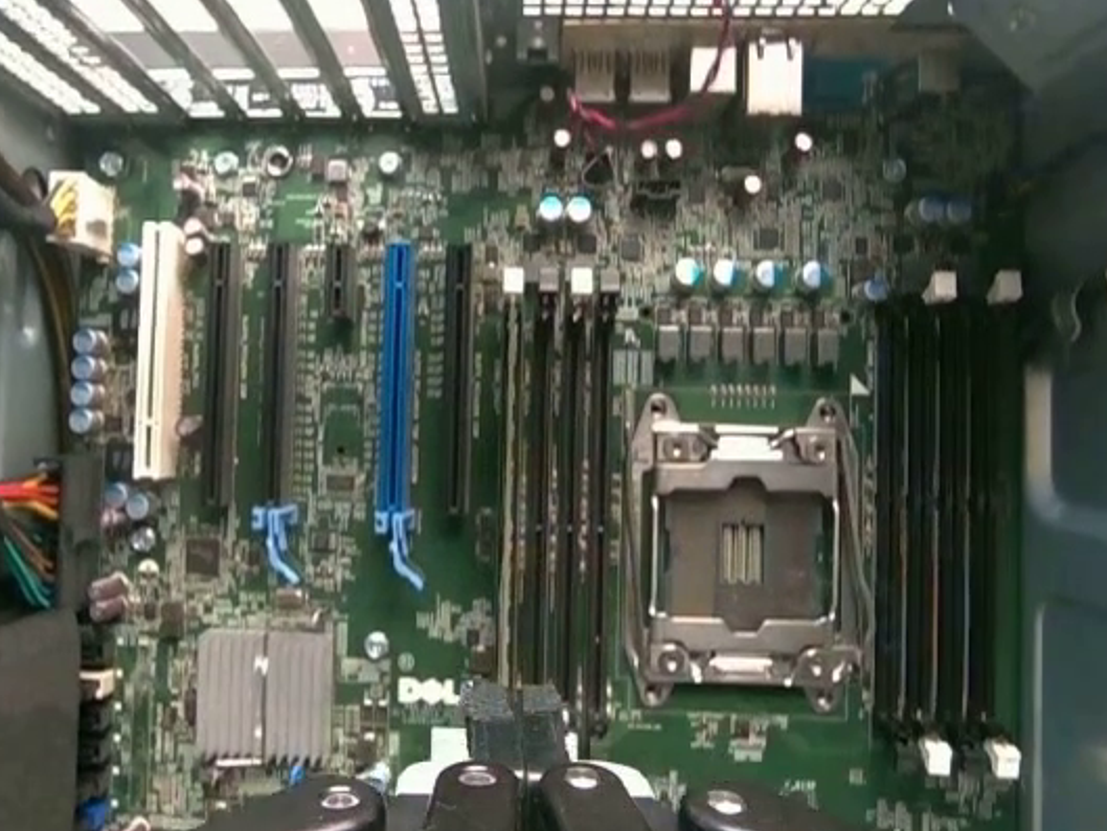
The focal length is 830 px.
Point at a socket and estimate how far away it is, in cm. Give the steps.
Location: (739, 551)
Edge pixels: (743, 425), (743, 685)
Size in pixels = 685 - 425 = 260 px
Actual size ≈ 8.5 cm
Depth = focal length × actual size / size in pixels = 830 × 8.5 / 260 = 27.1 cm
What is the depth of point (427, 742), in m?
0.279
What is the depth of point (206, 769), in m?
0.283
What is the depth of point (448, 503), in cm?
27.5
